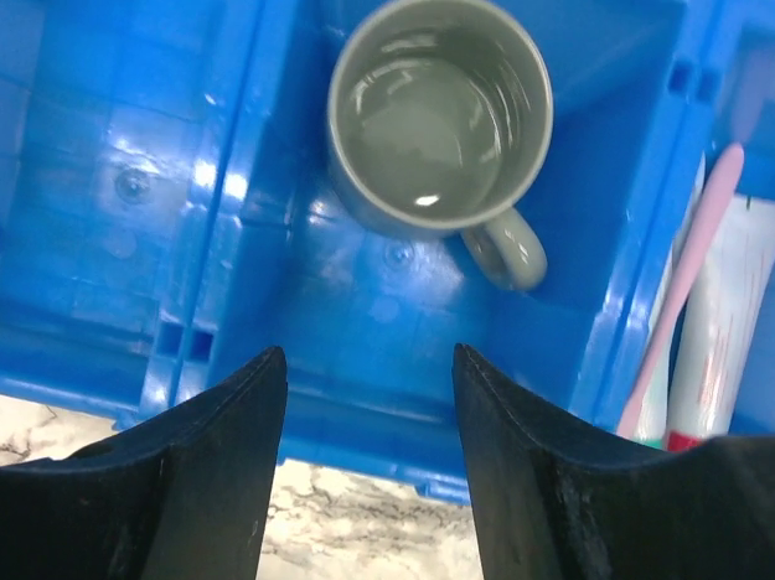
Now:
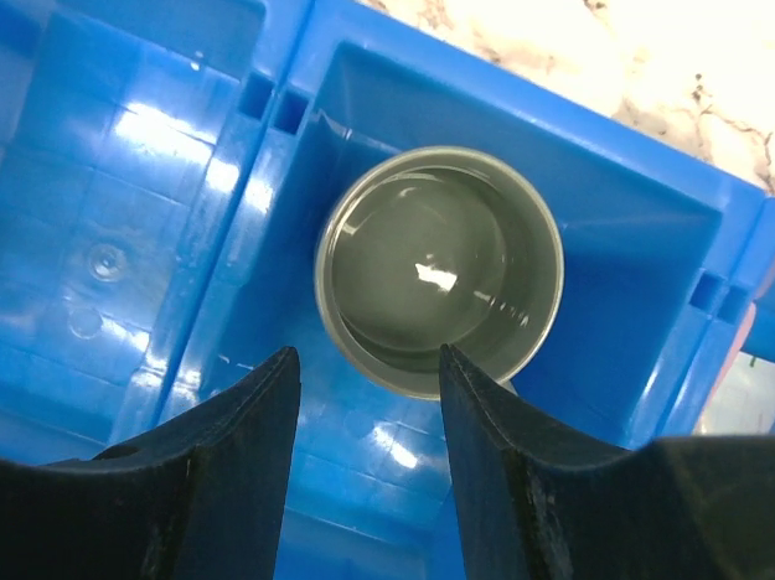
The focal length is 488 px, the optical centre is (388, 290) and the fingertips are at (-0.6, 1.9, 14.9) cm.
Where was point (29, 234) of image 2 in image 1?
[60, 169]
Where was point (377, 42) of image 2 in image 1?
out of view
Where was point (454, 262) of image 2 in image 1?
[454, 137]
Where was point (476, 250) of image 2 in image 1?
[473, 122]
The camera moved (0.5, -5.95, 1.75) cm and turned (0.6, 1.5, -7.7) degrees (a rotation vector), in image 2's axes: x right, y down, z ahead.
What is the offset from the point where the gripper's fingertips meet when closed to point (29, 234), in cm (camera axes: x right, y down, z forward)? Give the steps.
In image 1: (60, 169)
Lens distortion: small
With the camera's turn undone = (60, 169) rotated by (-0.6, -1.5, 7.7) degrees = (61, 128)
Disparity in y = 128 - 234 = -106 px
Pixels from centre = 128 - 290 = -162 px
Depth = (focal length × move down - pixels from centre × move ahead) / disparity = (488 × (-5.95) - (-162) × 1.75) / (-106) = (-2903.6 - (-283.5)) / (-106) = -2620.1 / (-106) = 24.7 cm
Right of the camera ≈ -18.5 cm
Down from the camera ≈ -2.9 cm
From the fingertips = (right, down, depth) - fingertips = (-18.5, -2.9, 24.7) - (-0.6, 1.9, 14.9) = (-17.9, -4.8, 9.8) cm
Between the fingers? no
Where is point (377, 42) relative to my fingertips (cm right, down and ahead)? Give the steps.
In image 1: out of view, so can't triangulate
Estimated depth ≈ 14.0 cm
Right of the camera = (x - centre x) × depth / focal length = (377 - 388) × 14.0 / 488 = -0.3 cm
Down from the camera = (y - centre y) × depth / focal length = (42 - 290) × 14.0 / 488 = -7.1 cm
From the fingertips = (right, down, depth) - fingertips = (-0.3, -7.1, 14.0) - (-0.6, 1.9, 14.9) = (0.3, -9.0, -0.9) cm
Between the fingers? no
